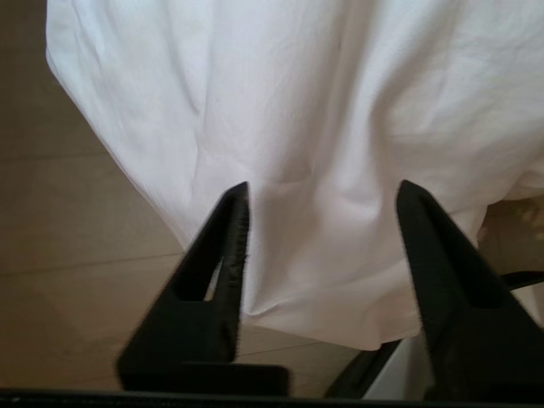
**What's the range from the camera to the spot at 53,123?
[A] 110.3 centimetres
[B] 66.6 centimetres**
B

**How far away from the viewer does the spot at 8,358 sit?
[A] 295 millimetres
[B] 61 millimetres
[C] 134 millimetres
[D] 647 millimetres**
D

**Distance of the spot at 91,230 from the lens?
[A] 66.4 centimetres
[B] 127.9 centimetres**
A

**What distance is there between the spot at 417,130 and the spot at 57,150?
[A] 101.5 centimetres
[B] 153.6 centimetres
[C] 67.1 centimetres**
C

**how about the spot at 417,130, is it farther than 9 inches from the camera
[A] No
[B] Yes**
A

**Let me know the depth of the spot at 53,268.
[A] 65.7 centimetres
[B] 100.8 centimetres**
A

